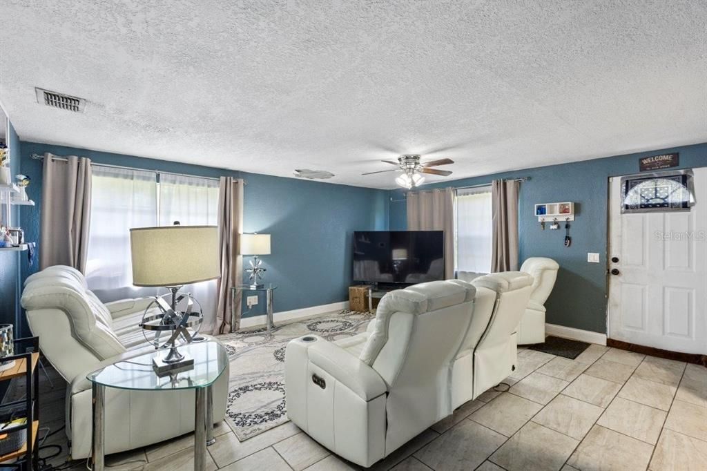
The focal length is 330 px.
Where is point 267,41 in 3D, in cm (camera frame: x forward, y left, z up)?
(164, 43, 97)

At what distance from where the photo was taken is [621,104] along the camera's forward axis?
2.43 m

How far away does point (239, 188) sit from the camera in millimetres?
4773

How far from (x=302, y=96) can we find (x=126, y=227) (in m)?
3.06

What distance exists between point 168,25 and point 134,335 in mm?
2475

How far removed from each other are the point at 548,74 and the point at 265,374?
3384 mm

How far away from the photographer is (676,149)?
12.0 ft

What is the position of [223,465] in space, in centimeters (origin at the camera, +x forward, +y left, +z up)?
(202, 80, -141)

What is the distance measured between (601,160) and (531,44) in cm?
336

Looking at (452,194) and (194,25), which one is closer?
(194,25)

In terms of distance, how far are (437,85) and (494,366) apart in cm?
225

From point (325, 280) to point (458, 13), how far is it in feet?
16.1

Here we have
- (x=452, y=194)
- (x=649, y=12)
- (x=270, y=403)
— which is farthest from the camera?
(x=452, y=194)

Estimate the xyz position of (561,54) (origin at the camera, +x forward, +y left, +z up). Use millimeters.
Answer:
(1749, -1106, 963)

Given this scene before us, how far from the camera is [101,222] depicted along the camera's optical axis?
382 centimetres

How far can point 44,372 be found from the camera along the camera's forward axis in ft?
10.4

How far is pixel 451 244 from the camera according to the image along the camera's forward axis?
5.69 m

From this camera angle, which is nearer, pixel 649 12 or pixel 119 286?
pixel 649 12

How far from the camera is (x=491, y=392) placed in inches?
115

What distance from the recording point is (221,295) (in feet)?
15.0

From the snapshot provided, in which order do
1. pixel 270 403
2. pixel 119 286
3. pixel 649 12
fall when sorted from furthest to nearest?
1. pixel 119 286
2. pixel 270 403
3. pixel 649 12

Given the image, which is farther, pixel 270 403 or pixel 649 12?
pixel 270 403

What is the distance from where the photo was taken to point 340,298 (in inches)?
241
